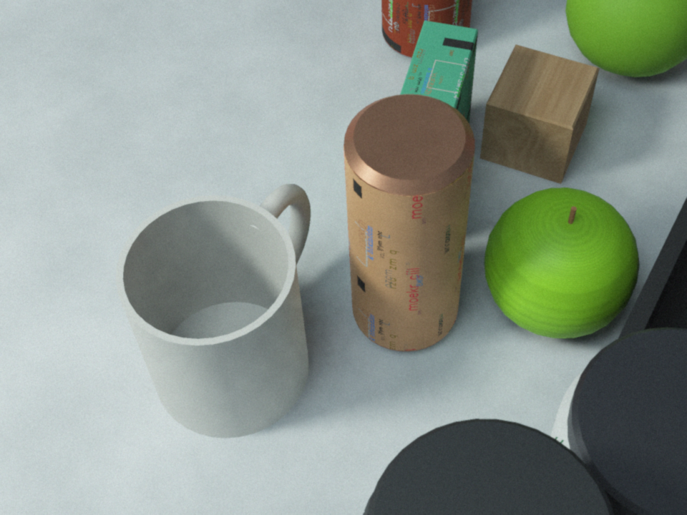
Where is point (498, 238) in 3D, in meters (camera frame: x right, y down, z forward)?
(0.072, -0.009, 0.495)

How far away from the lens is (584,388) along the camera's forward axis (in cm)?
37.4

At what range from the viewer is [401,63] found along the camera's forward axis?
63.1 centimetres

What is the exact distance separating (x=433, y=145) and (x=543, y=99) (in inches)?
5.90

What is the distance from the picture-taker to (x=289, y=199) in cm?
48.4

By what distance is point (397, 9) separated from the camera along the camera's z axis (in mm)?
602

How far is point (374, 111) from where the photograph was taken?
432 millimetres

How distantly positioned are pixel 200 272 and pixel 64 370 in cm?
8.5

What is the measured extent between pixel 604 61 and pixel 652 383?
0.27m

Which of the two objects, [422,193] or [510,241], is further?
[510,241]

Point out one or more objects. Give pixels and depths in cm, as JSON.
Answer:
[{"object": "can", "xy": [407, 217], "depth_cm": 42.5}]

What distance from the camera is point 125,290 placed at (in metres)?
0.45

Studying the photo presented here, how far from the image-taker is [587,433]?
0.36 metres

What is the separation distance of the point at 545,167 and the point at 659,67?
0.292ft

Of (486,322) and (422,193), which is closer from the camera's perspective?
(422,193)

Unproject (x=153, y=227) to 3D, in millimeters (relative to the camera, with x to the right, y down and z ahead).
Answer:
(-83, -13, 464)

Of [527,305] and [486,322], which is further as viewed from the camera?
[486,322]

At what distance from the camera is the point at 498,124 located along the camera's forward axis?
1.833 ft
